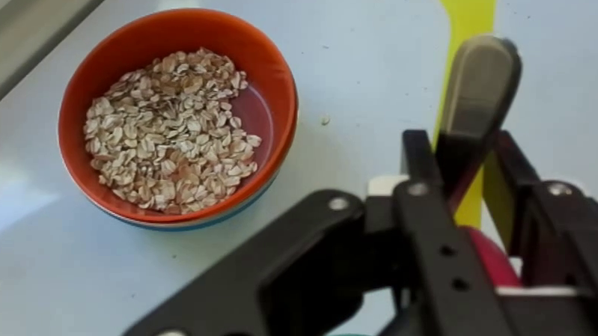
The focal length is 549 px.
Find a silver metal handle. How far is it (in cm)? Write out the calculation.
Pixel: (486, 78)
Edges: (440, 115), (498, 128)
Span in the image = √((498 − 440)² + (128 − 115)²) = 59 px
True span ≈ 1.6 cm
Depth = focal length × true span ÷ span in the image = 549 × 1.6 ÷ 59 = 14.9 cm
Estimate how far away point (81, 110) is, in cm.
30.1
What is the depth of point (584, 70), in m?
0.492
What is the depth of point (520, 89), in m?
0.459
